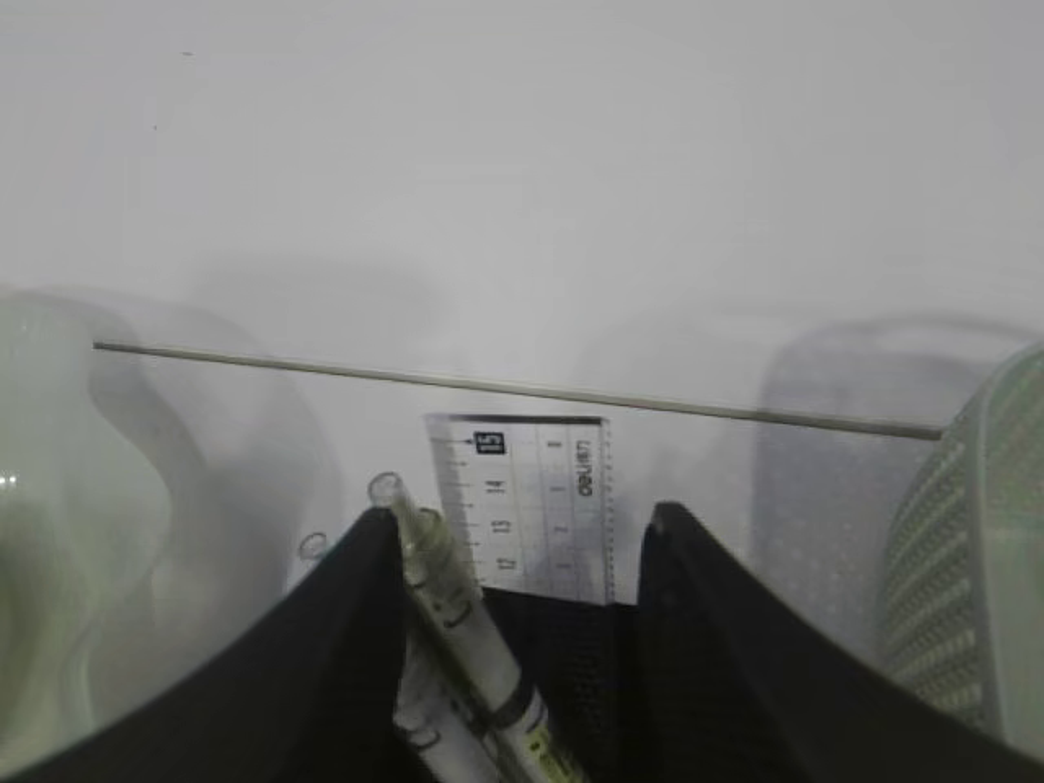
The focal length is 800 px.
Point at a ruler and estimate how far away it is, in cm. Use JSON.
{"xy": [524, 480], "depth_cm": 13.0}
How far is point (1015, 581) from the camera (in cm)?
25.9
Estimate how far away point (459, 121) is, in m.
0.364
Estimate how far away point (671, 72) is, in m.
0.379
